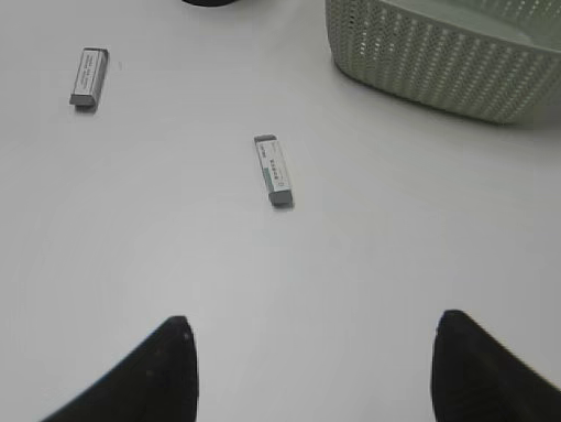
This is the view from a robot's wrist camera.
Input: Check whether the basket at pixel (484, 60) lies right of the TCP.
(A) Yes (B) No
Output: A
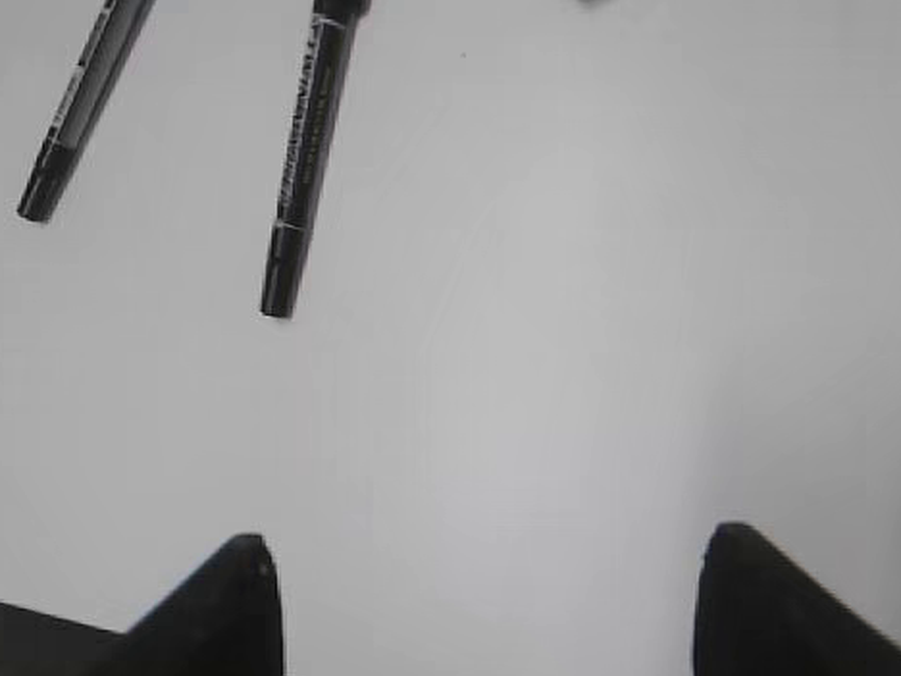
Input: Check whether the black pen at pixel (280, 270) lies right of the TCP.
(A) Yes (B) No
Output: B
